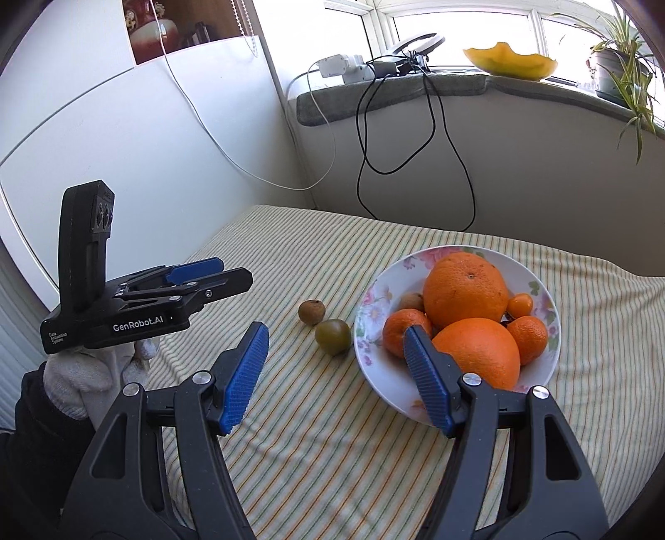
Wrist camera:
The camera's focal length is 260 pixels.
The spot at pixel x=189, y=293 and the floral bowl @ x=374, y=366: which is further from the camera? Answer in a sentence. The floral bowl @ x=374, y=366 is more distant.
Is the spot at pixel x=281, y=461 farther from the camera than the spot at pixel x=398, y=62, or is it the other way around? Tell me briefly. Probably the spot at pixel x=398, y=62.
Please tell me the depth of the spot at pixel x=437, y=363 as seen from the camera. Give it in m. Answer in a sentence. It's about 0.08 m away.
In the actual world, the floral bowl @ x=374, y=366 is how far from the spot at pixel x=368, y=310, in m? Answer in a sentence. It's about 0.05 m.
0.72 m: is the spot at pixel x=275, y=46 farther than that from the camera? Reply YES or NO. NO
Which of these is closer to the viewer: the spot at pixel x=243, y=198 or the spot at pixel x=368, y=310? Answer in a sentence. I'd say the spot at pixel x=368, y=310.
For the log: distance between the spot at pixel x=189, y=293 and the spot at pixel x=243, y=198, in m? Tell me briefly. Looks like 0.43 m.
